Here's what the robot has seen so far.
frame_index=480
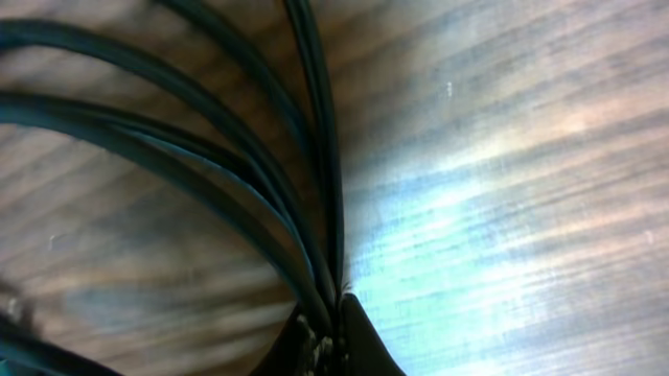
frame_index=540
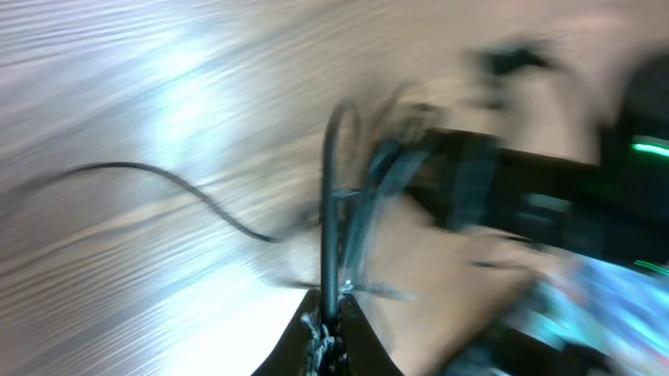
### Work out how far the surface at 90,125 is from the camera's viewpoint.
25.5 cm.

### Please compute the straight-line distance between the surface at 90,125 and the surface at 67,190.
5.1 cm.

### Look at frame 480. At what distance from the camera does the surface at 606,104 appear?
7.9 cm.

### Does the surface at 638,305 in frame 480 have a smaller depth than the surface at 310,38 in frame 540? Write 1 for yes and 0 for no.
1

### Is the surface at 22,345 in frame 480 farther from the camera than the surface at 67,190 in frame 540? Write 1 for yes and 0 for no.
0

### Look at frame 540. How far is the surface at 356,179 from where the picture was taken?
38.0 cm.

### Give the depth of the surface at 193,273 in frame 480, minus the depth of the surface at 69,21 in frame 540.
-14.6 cm.

